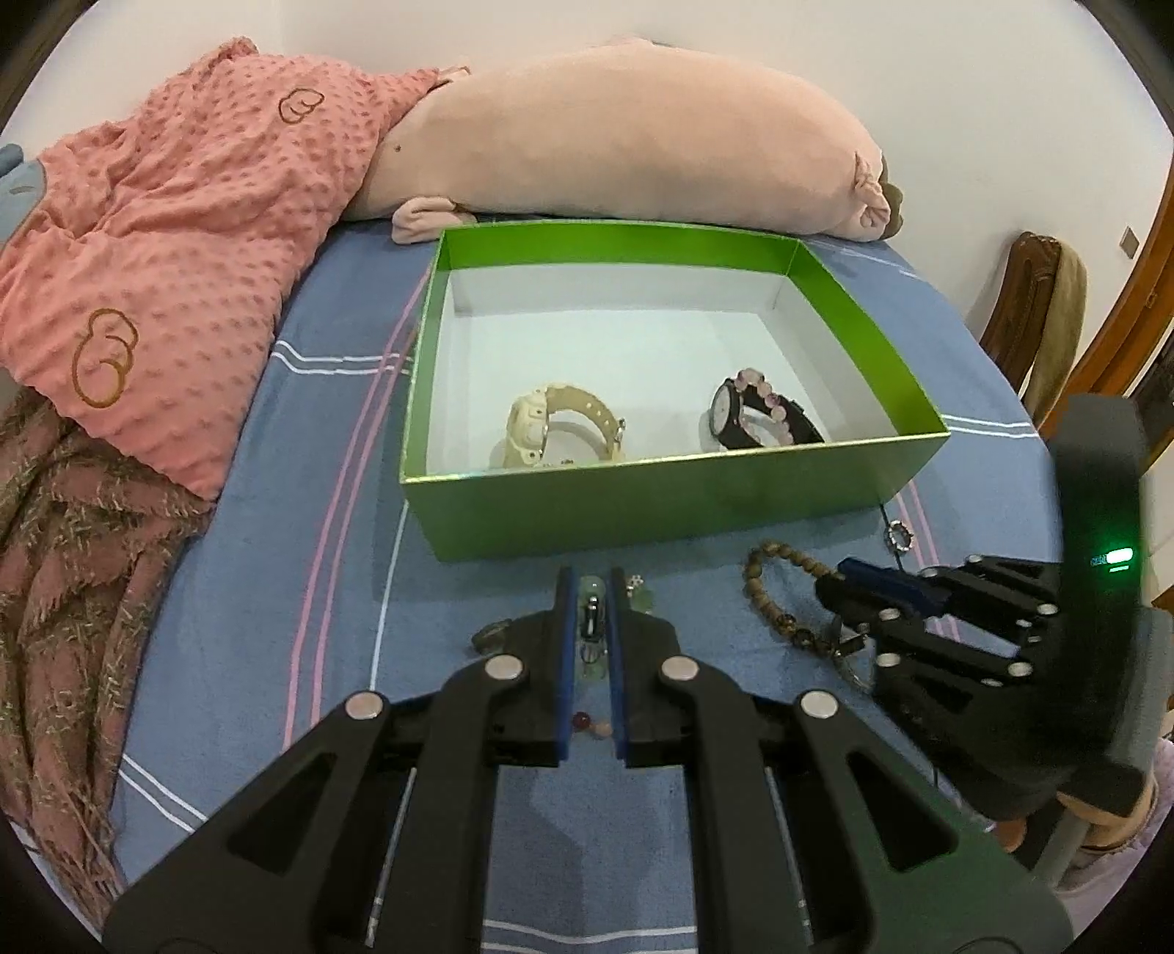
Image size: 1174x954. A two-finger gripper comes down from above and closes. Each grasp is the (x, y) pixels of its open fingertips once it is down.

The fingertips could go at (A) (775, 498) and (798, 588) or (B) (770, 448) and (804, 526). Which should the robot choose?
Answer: B

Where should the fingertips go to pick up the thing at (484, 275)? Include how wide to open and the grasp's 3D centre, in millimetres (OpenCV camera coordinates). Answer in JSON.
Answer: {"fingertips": [[393, 343], [480, 335]], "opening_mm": 50, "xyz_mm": [-84, -71, 235]}

